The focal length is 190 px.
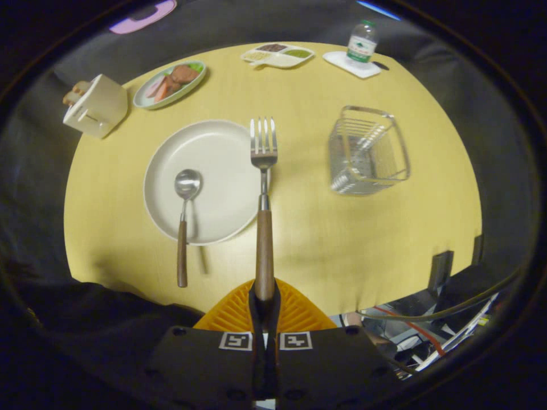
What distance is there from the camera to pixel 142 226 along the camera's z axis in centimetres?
26.7

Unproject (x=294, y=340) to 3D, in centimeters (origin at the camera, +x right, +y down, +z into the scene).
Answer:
(1.0, 6.5, 5.8)

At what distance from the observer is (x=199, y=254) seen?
25.3 centimetres

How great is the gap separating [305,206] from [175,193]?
20.0 centimetres

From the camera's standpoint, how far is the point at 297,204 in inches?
10.16

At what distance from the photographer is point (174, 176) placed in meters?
0.271

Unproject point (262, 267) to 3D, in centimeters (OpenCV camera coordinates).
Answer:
(-0.7, 4.9, 12.0)

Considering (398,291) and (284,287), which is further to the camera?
(398,291)

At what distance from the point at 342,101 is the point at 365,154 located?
13.7 cm

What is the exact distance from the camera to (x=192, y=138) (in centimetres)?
27.6

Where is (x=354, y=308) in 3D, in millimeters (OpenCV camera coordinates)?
(125, 179, 223)

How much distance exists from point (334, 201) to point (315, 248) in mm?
81

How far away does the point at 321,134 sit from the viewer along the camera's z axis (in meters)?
0.276

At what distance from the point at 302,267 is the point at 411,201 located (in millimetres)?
216

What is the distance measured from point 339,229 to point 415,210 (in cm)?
14.8

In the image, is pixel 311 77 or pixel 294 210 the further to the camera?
pixel 311 77

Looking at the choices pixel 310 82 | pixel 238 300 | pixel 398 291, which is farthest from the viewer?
pixel 310 82

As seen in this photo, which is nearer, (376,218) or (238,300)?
(238,300)

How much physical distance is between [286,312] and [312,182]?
0.209 meters

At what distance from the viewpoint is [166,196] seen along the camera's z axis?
0.266 metres

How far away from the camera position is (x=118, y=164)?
0.298m

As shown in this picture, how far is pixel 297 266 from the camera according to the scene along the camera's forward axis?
24.1cm

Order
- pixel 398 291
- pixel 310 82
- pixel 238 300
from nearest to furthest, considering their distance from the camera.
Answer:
pixel 238 300 < pixel 398 291 < pixel 310 82
